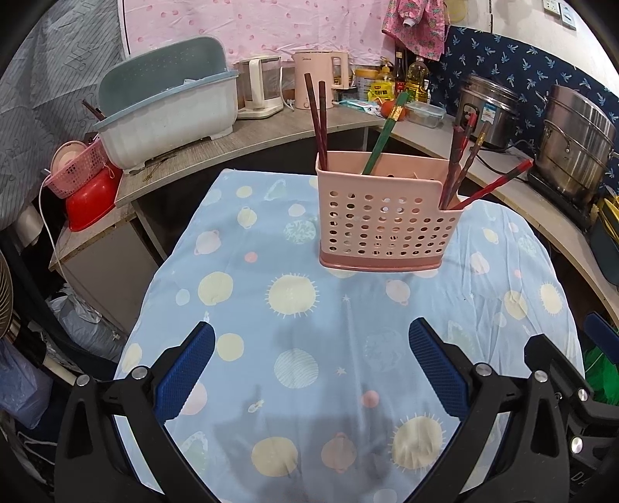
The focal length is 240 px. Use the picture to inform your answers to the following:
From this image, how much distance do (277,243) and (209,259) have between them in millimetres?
110

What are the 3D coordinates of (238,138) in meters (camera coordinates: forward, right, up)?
(0.559, -0.187, 0.296)

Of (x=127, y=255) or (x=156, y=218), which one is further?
(x=156, y=218)

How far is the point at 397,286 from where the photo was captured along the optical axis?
30.5cm

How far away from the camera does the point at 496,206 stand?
1.315 feet

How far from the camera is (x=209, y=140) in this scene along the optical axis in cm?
57.4

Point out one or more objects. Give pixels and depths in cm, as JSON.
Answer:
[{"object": "pink perforated utensil caddy", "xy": [383, 224], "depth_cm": 27.1}, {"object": "table", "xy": [247, 309], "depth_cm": 29.0}]

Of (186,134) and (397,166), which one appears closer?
(397,166)

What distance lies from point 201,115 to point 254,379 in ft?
1.94

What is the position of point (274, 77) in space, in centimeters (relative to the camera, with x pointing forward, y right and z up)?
(64.4, -11.9, 58.5)

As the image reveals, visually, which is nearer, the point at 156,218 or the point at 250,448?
the point at 250,448

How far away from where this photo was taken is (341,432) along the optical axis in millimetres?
185

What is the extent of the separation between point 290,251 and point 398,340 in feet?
0.65

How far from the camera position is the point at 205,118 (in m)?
0.50

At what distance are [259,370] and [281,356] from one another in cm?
3.1

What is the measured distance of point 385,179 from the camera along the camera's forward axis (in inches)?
8.85

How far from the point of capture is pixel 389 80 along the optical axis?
76.8cm

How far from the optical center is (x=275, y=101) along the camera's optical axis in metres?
0.70
